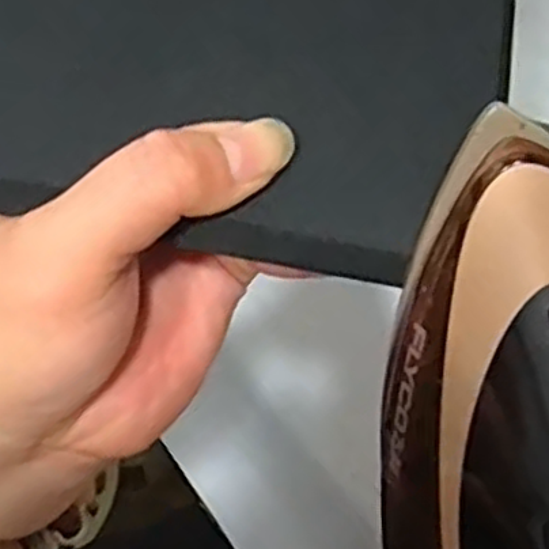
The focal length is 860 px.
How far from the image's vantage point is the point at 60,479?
24.1 centimetres

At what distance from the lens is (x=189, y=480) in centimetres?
57.5

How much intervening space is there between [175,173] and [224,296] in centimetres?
6.1

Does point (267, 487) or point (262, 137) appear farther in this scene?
point (267, 487)

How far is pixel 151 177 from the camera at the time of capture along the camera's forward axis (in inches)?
7.20

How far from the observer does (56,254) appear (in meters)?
0.183

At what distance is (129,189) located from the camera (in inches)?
7.20

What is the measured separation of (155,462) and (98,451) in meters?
0.379

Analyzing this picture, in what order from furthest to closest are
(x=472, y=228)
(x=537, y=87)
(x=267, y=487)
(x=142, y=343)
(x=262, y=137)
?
(x=537, y=87)
(x=267, y=487)
(x=142, y=343)
(x=262, y=137)
(x=472, y=228)

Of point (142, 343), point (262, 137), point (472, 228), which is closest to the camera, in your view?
point (472, 228)

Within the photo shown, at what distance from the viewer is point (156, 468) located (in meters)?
0.598

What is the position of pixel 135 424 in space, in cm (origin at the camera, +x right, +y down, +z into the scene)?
(-3.6, 3.9, 23.0)

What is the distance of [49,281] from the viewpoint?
0.602 ft

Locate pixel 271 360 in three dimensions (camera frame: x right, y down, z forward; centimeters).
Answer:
(-0.2, 5.5, 55.6)

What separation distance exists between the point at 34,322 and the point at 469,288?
0.092m

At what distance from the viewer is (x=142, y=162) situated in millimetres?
184

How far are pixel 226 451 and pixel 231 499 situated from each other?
0.030m

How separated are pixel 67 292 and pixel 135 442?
0.062 meters

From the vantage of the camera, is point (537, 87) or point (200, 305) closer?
point (200, 305)

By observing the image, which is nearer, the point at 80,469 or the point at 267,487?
the point at 80,469

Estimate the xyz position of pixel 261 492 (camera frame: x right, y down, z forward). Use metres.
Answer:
(-0.008, 0.136, 0.548)

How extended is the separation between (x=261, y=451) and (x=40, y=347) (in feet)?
1.238

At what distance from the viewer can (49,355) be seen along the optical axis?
0.628 feet
